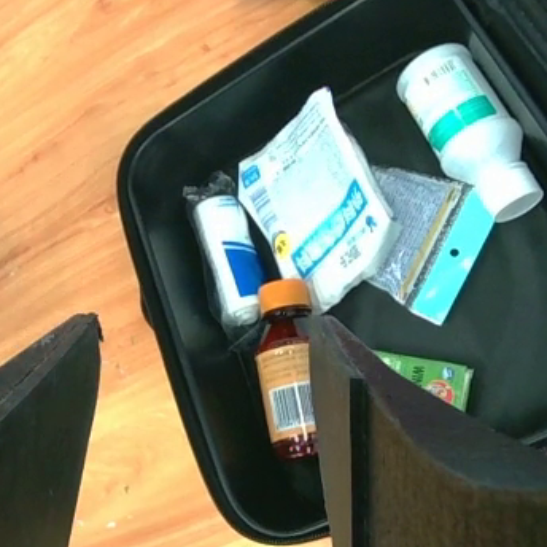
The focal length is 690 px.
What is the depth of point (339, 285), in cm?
39.1
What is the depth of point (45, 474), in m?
0.105
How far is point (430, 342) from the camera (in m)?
0.384
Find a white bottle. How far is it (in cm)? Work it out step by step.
Position in the image: (471, 131)
Endpoints: (420, 56), (524, 212)
Size in pixels = sqrt((524 - 420)^2 + (212 - 56)^2) = 187 px
Actual size ≈ 10.4 cm
Distance from the camera = focal length * actual size / size in pixels = 690 * 10.4 / 187 = 38.4 cm
